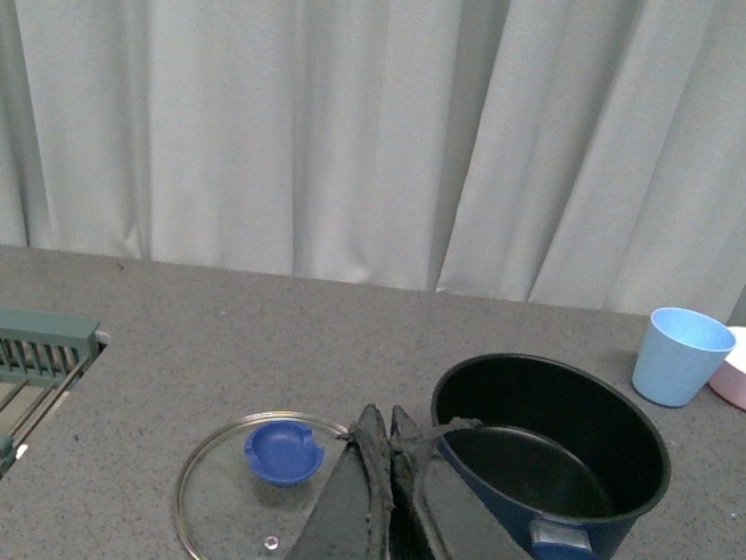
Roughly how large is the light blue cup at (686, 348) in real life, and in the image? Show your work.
Actual size ≈ 10.1 cm
Edge pixels: (667, 405), (698, 313)
Size in the image = sqrt((698 - 667)^2 + (405 - 313)^2) = 97 px
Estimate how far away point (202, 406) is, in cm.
50.9
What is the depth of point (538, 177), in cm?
63.0
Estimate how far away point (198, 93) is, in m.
0.618
